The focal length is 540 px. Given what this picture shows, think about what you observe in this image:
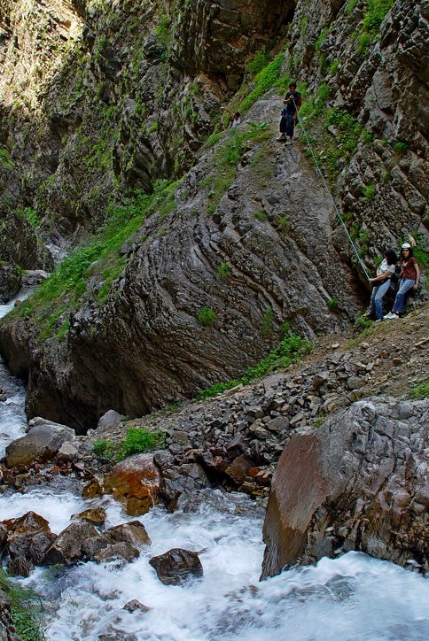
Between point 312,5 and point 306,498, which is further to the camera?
point 312,5

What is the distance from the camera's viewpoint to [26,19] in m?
39.8

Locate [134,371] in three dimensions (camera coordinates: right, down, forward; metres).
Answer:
(-1.88, 1.19, 12.57)

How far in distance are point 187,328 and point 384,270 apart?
14.1 feet

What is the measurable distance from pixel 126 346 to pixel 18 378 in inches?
347

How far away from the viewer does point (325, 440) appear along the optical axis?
230 inches

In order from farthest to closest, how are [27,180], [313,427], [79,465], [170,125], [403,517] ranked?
1. [27,180]
2. [170,125]
3. [79,465]
4. [313,427]
5. [403,517]

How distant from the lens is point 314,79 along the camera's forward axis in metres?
13.5

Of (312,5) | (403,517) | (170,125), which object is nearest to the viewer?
(403,517)

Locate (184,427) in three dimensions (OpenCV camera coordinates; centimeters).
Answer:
(-54, 193, 974)

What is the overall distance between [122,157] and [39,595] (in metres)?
23.0

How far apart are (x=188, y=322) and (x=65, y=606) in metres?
6.87

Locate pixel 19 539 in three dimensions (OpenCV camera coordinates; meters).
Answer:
(-2.37, 2.67, 6.57)

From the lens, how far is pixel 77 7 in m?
36.5

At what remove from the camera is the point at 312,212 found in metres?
11.5

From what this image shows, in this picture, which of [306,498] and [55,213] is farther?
[55,213]

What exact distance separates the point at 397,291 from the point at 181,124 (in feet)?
44.9

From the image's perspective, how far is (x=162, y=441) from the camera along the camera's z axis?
955 cm

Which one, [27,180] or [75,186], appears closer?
[75,186]

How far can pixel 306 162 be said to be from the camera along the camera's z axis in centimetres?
1230

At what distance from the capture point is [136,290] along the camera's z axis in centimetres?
1252

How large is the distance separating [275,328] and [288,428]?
319 cm

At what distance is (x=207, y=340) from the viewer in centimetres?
1153
